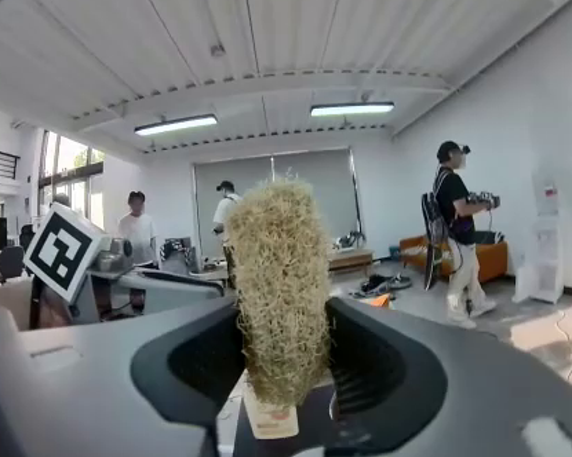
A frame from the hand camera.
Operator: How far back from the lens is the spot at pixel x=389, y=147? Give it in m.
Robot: 3.83 m
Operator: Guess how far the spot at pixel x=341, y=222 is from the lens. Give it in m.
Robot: 4.09 m
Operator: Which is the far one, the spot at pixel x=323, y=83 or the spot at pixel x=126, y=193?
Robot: The spot at pixel x=126, y=193
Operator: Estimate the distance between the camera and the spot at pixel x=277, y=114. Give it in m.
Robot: 2.97 m
